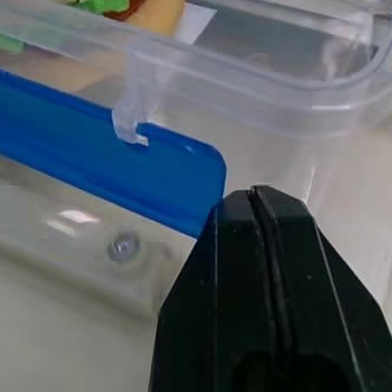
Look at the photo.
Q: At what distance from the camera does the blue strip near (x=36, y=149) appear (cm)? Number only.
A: 11.5
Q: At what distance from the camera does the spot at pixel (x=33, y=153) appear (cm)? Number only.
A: 11.6
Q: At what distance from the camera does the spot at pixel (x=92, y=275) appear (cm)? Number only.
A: 16.1
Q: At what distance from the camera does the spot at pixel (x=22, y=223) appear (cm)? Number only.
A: 17.4
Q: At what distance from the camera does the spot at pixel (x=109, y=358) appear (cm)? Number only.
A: 14.7
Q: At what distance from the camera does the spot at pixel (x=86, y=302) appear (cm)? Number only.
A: 15.7
